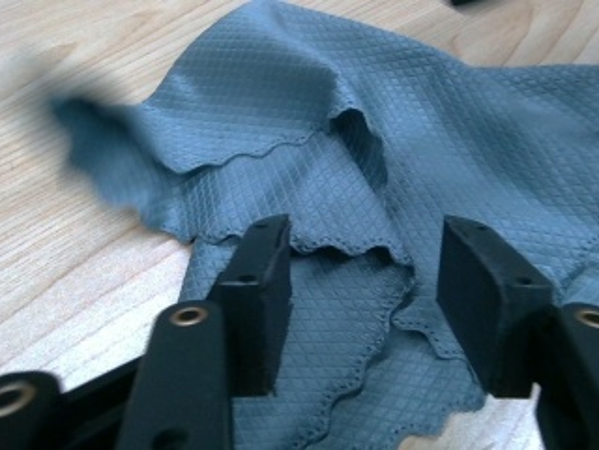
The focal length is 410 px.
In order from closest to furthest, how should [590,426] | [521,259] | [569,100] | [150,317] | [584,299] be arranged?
[590,426]
[521,259]
[584,299]
[150,317]
[569,100]

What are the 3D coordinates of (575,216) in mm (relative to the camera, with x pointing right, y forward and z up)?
(87, 122, 3)

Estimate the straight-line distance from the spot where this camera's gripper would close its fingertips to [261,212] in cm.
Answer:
3.0

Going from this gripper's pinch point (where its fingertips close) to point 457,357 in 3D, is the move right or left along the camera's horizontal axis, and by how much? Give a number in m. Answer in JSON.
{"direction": "right", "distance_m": 0.020}

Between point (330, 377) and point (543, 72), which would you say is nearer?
point (330, 377)

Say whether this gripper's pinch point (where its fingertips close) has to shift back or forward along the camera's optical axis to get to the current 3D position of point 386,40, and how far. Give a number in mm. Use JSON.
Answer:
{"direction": "forward", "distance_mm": 28}

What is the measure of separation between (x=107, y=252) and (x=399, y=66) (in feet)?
0.375

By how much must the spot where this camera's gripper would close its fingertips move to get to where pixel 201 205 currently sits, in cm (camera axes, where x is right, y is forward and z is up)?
(-4.5, 0.8, 1.3)

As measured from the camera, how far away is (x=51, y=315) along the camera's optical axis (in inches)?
4.79

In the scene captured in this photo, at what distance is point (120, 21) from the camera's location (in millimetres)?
184

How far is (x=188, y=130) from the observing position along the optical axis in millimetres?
136

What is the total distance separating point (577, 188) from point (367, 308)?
0.276 ft

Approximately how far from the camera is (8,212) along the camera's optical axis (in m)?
0.139

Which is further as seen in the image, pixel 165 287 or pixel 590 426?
pixel 165 287

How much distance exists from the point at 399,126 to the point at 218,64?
63 mm

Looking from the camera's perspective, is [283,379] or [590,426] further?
[283,379]

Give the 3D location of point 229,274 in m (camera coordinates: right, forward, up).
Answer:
(-0.013, 0.075, -0.009)

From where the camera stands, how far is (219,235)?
11.0cm

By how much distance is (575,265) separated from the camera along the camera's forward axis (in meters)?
0.102

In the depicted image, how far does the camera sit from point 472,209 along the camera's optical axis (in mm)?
115

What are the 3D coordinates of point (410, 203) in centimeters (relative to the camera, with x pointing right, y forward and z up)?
(3.3, 11.7, 0.6)

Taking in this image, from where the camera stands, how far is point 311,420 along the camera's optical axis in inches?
3.46

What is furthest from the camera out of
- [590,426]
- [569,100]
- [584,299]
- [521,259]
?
[569,100]

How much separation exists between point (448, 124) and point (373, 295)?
2.62 inches

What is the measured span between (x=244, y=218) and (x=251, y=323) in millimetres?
45

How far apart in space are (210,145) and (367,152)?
0.050 metres

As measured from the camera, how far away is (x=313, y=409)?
0.291 ft
